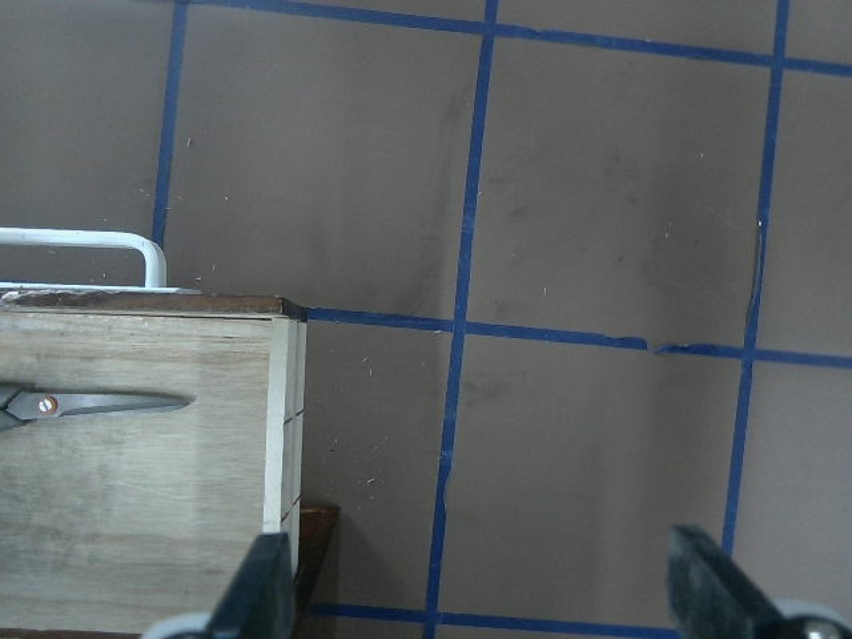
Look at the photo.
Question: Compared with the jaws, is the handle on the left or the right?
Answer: Left.

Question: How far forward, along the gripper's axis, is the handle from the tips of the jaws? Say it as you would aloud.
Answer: Eighteen centimetres.

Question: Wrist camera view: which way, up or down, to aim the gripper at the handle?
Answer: Up.

